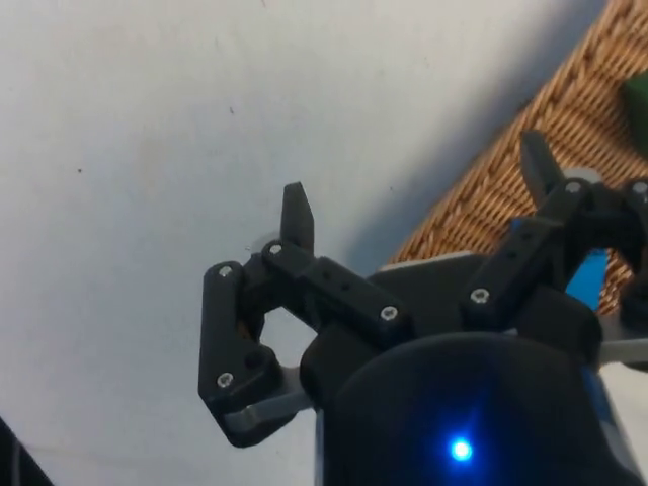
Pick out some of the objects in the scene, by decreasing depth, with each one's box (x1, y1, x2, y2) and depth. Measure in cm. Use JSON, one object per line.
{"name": "blue object", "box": [512, 220, 608, 311], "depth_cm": 40.6}
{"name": "brown wicker basket", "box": [393, 0, 648, 313], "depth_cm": 39.4}

